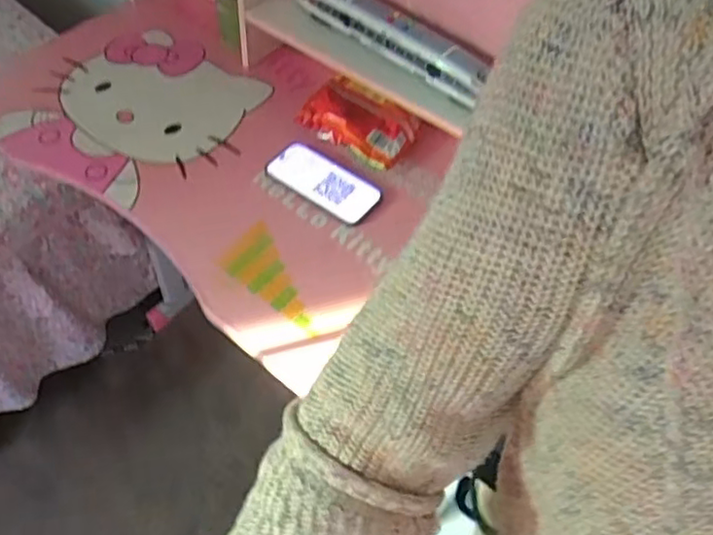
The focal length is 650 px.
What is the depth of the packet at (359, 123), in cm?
96.1
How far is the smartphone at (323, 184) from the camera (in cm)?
92.2
